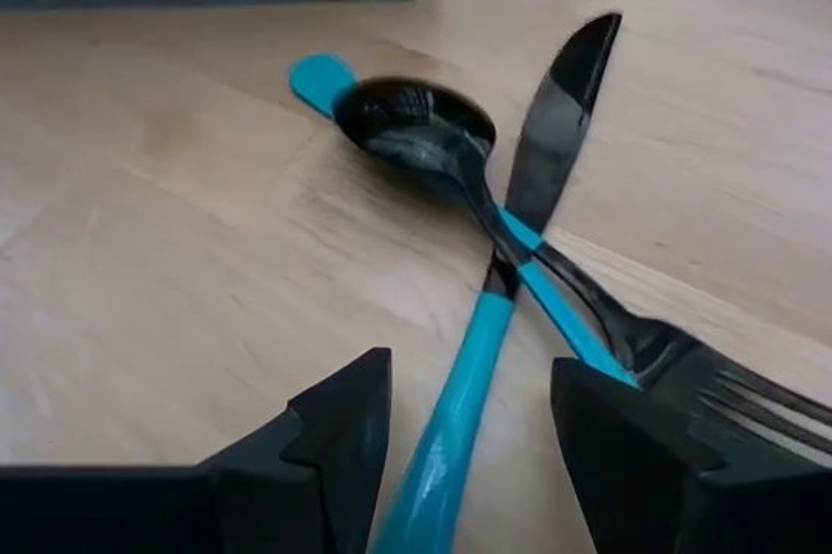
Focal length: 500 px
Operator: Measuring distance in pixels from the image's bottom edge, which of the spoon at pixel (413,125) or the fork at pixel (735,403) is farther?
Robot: the spoon
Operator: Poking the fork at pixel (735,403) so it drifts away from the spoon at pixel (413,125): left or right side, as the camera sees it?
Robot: left
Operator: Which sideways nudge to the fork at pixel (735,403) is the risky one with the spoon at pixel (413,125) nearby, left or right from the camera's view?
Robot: left
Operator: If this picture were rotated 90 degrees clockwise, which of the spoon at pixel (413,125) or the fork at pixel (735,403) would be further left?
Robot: the fork
